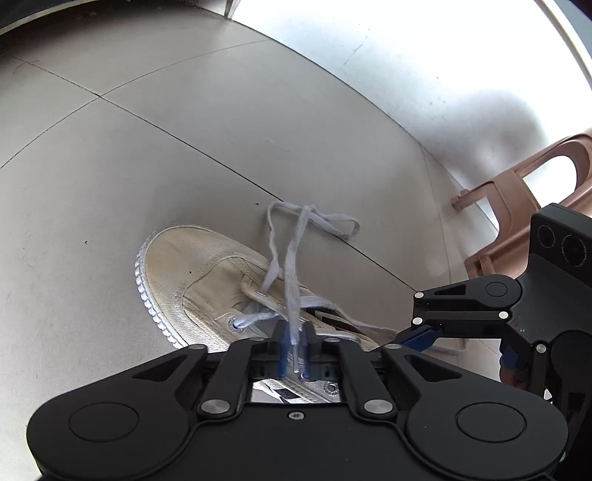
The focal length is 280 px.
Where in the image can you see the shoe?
[192, 273]

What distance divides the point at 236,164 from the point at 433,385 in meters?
0.320

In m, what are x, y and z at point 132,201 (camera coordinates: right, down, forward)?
(-0.159, -0.054, 0.220)

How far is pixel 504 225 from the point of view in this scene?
0.465 metres

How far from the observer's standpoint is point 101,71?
0.267m

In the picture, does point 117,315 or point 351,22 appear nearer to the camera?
point 117,315

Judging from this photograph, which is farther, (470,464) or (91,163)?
(91,163)

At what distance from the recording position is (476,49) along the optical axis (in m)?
0.553

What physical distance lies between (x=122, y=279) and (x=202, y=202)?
115mm

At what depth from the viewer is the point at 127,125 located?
0.250 metres

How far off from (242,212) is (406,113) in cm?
80.7

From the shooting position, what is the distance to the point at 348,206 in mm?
396

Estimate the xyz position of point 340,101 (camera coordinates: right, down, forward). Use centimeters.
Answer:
(9.4, -41.8, 64.7)

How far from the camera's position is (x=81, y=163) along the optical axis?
0.648 ft

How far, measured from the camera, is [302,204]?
34.2 cm

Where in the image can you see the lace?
[292,281]

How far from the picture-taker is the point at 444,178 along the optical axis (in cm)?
80.9

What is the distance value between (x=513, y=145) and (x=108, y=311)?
114.9cm

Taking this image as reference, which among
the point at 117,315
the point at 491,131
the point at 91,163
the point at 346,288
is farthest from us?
the point at 491,131
